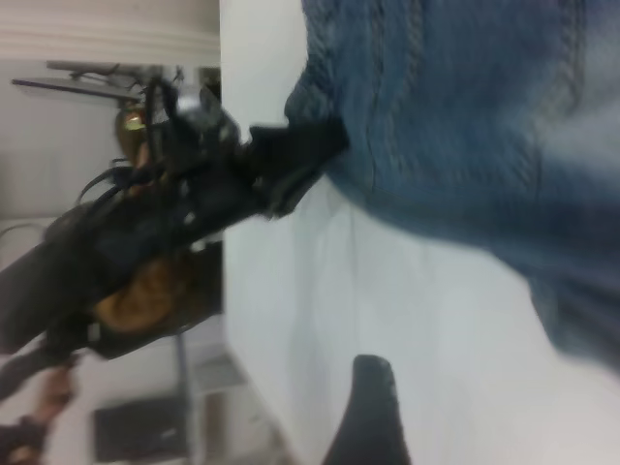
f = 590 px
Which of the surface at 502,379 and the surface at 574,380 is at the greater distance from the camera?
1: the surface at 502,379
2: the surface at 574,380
1
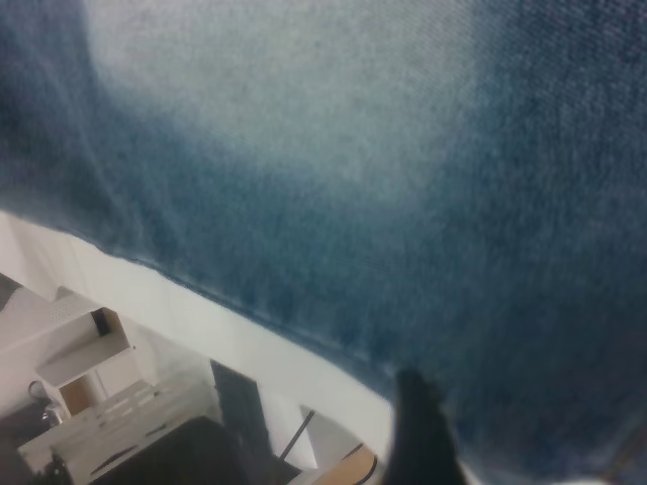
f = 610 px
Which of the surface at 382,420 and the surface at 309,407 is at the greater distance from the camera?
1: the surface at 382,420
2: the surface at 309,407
2
